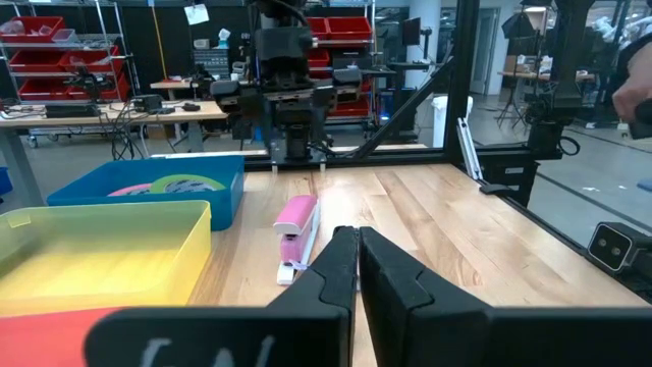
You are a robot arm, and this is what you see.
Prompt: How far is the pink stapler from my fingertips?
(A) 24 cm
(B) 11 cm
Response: (A) 24 cm

